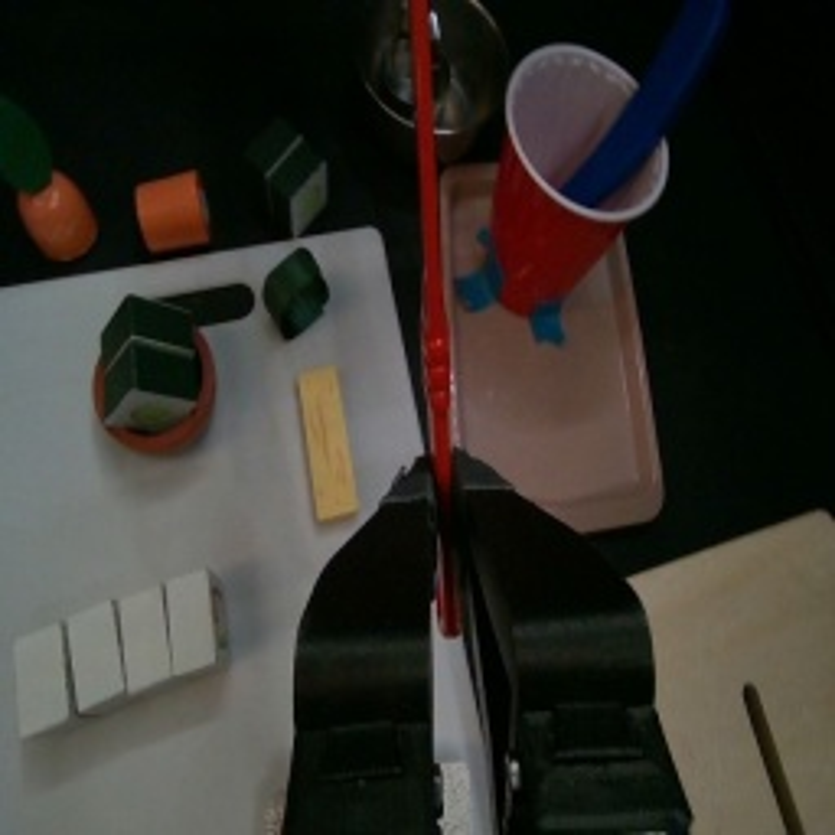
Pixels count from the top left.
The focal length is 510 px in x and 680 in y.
the roll - width - 22 millimetres
